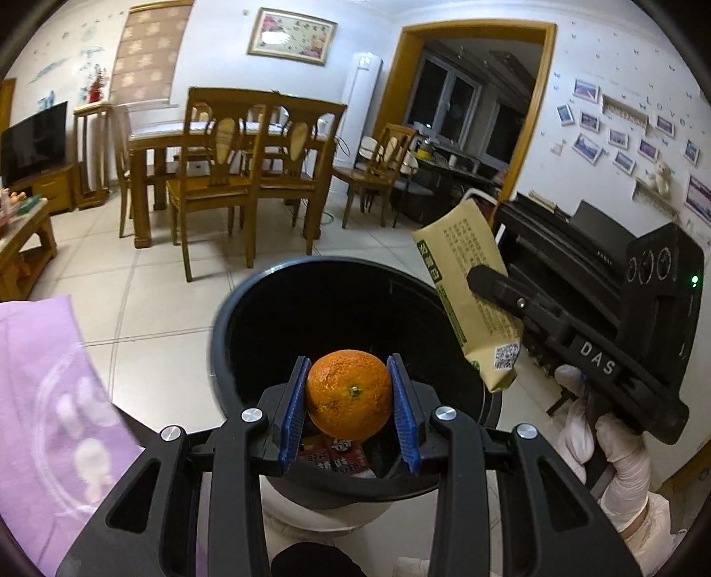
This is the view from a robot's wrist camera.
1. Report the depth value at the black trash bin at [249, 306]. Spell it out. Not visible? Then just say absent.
twenty-five centimetres
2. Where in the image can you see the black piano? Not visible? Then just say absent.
[578, 249]
